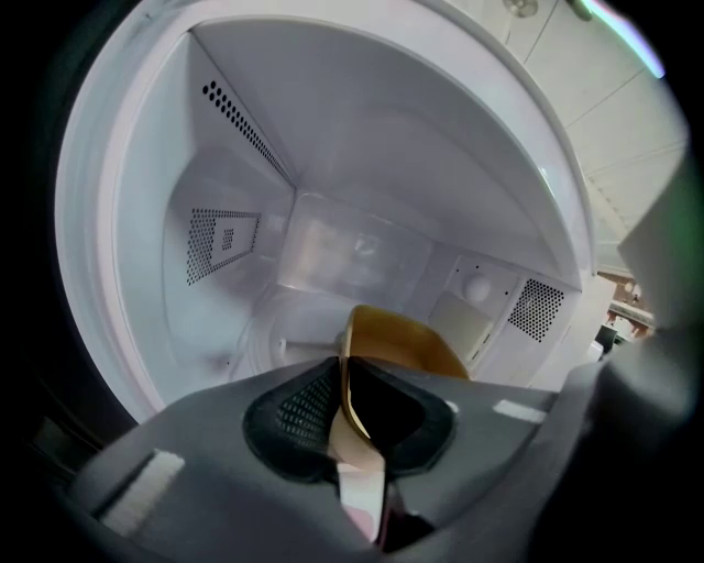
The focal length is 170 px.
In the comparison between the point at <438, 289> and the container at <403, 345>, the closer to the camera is the container at <403, 345>.
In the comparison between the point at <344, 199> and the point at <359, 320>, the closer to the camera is the point at <359, 320>.
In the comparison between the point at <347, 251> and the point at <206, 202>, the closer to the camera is the point at <206, 202>.
